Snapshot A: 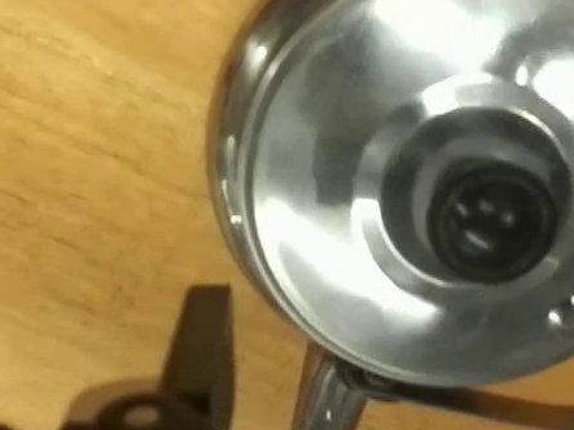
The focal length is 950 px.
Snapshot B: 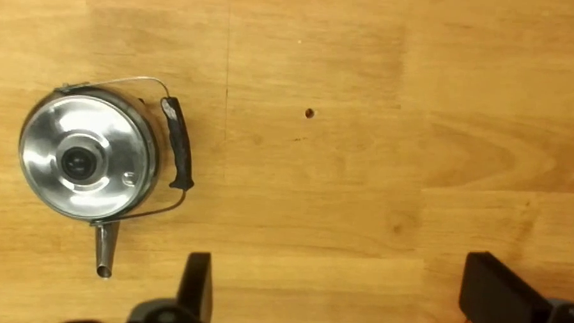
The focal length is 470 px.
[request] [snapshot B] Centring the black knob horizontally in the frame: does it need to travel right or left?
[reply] right
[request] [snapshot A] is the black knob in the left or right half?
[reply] right
